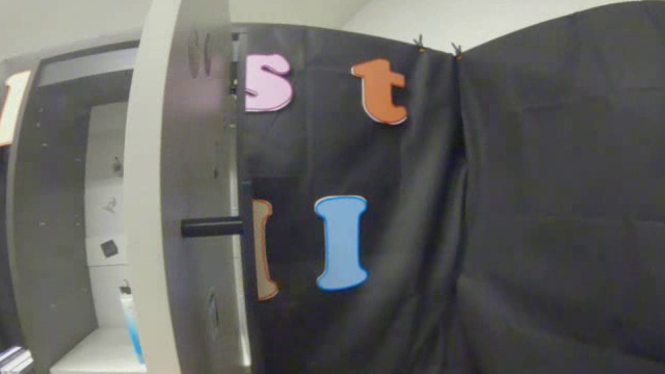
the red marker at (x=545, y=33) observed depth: Red marker not visible
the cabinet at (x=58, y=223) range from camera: 20.7 inches
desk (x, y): Not visible
